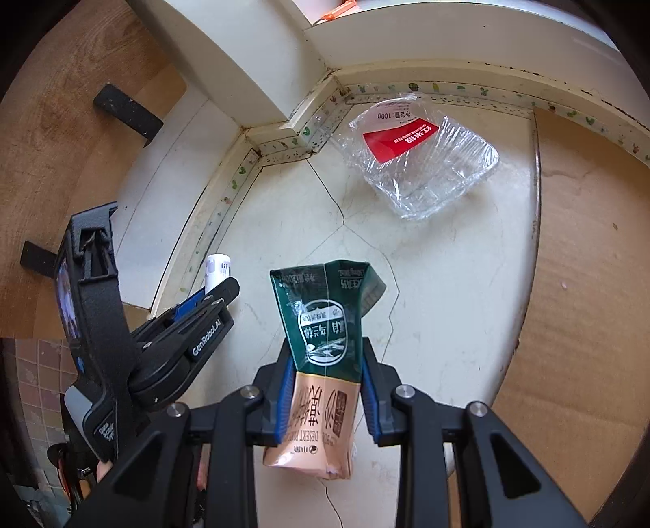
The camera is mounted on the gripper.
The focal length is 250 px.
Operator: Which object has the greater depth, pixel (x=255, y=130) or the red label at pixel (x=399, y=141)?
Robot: pixel (x=255, y=130)
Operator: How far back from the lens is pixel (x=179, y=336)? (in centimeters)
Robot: 12
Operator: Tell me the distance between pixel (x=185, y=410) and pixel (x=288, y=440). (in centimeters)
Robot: 4
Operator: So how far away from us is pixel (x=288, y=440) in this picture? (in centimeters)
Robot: 8
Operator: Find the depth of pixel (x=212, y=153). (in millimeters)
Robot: 263
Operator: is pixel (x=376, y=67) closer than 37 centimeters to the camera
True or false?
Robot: true
